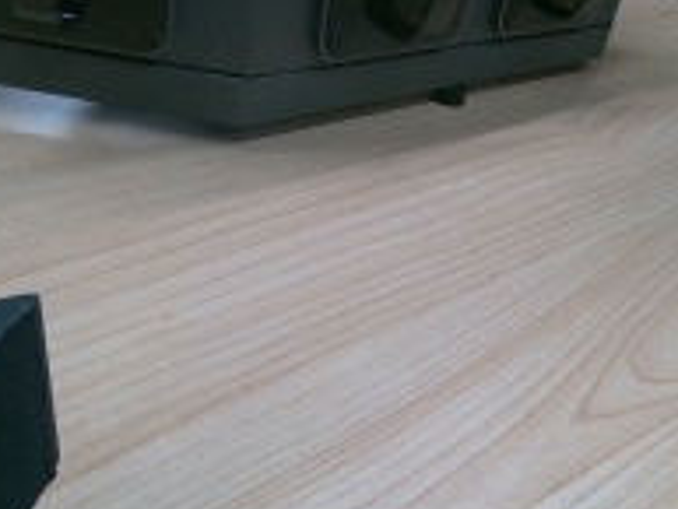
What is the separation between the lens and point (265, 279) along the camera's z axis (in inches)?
9.70

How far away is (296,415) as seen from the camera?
0.642 feet

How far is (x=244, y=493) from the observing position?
0.17m

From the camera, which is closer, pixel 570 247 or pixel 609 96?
pixel 570 247

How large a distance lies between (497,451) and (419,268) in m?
0.09

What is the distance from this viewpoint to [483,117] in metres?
0.41

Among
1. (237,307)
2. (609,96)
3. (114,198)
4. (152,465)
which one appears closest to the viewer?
(152,465)

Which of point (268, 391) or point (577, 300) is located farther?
point (577, 300)

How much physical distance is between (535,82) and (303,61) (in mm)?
198

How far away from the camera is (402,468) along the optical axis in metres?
0.18

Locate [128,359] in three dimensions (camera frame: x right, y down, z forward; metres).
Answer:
(-0.057, 0.028, 0.203)

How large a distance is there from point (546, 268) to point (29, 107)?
0.23 m

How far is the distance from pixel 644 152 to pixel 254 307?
0.26 m

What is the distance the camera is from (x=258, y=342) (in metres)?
0.22

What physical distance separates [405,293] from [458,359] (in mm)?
35

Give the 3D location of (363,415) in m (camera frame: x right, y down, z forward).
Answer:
(0.006, 0.042, 0.199)

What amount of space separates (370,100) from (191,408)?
0.22 meters

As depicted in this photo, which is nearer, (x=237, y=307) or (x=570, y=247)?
(x=237, y=307)

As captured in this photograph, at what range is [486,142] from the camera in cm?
37.7

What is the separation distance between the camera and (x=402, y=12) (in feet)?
1.12

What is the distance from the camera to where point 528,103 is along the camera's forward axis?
1.432ft

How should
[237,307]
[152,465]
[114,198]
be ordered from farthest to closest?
1. [114,198]
2. [237,307]
3. [152,465]

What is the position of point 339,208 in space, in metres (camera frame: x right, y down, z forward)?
(0.000, -0.017, 0.295)
